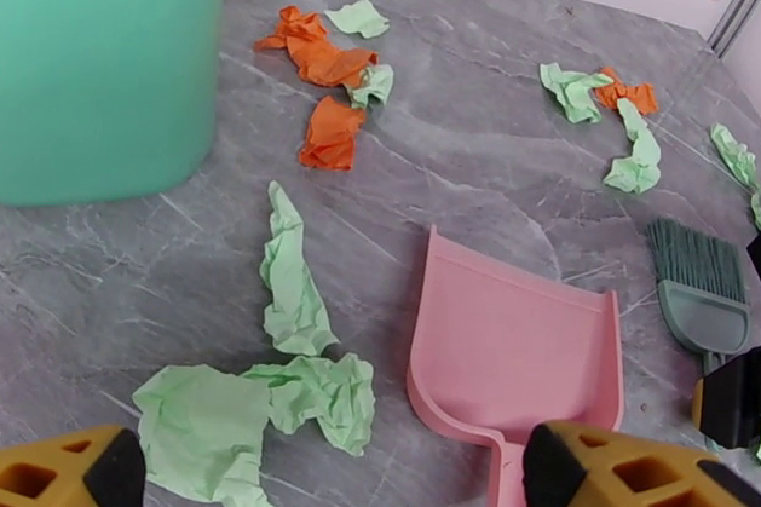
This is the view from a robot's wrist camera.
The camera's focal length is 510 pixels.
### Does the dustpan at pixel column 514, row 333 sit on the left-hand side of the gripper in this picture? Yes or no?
no

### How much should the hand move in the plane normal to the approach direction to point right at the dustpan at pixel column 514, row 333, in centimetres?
right: 10.6 cm; down: 12.0 cm

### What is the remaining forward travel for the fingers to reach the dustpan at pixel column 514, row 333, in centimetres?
16.4 cm

